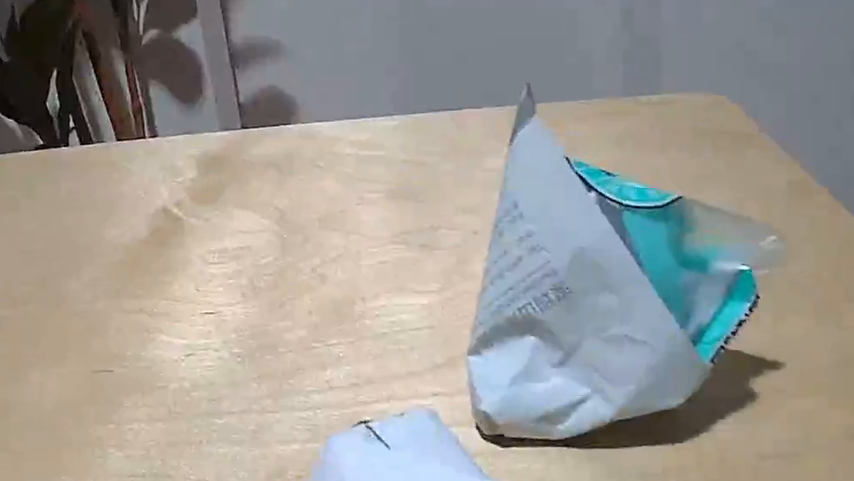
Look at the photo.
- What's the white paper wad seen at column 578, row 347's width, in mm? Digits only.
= 74
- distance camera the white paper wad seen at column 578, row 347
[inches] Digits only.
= 9.9
